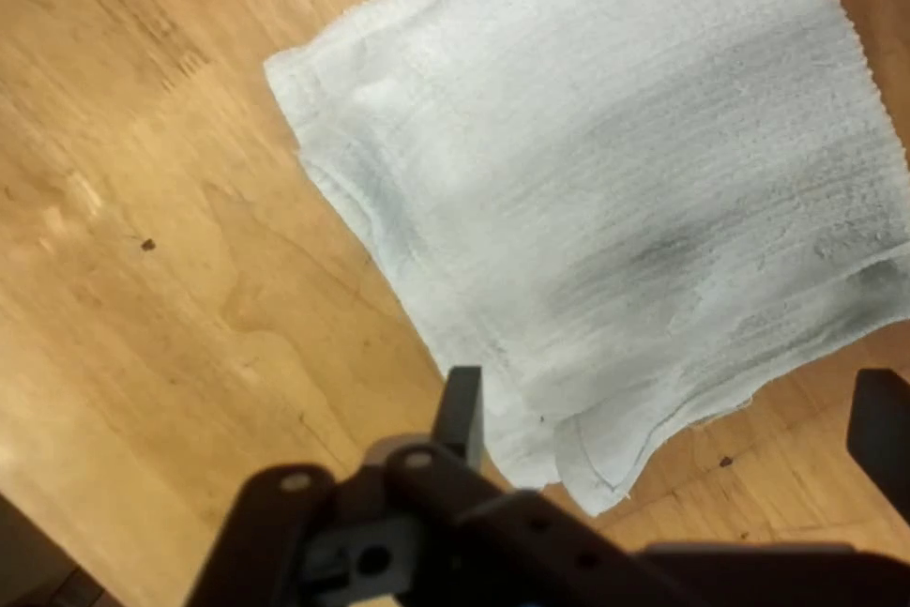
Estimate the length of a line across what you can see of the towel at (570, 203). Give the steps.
Real size ≈ 19.0 cm
Endpoints: (402, 304), (855, 33)
Apparent size = √((855 − 402)² + (304 − 33)²) = 528 px
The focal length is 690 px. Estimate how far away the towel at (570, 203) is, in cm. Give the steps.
Distance = focal length × real size ÷ apparent size = 690 × 19.0 ÷ 528 = 24.8 cm
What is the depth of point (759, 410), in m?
0.305
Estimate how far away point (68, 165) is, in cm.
27.7
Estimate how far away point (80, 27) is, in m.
0.259
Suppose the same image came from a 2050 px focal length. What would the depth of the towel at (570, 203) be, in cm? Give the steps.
Distance = focal length × real size ÷ apparent size = 2050 × 19.0 ÷ 528 = 73.8 cm
